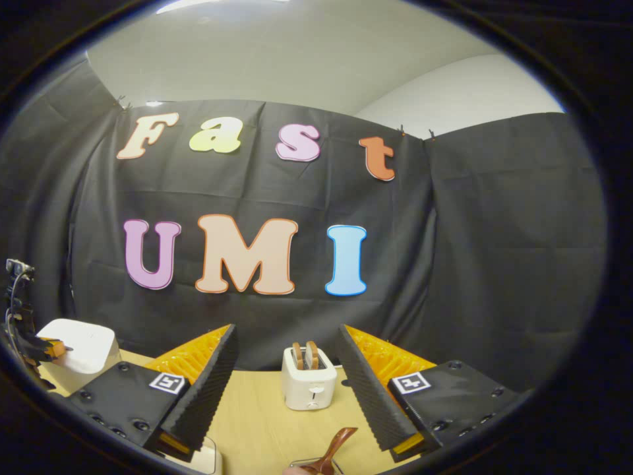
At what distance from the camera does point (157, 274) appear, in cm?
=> 62.3 cm
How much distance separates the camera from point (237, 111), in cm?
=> 80.6 cm
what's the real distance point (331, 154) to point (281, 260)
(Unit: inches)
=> 23.0 in
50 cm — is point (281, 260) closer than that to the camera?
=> no
